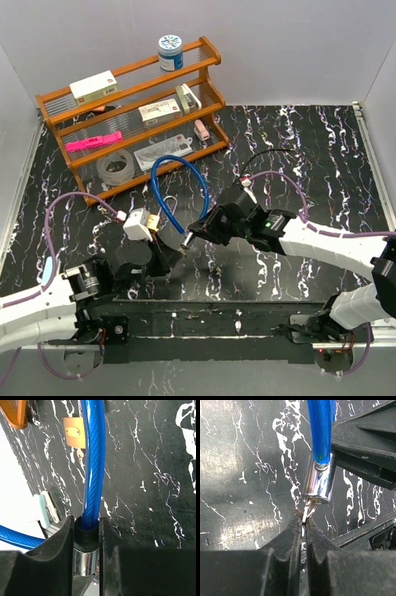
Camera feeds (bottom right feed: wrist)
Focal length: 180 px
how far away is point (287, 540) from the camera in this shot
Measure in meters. about 0.093 meters
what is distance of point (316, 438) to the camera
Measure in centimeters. about 10.2 centimeters
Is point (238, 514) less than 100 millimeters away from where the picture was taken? no
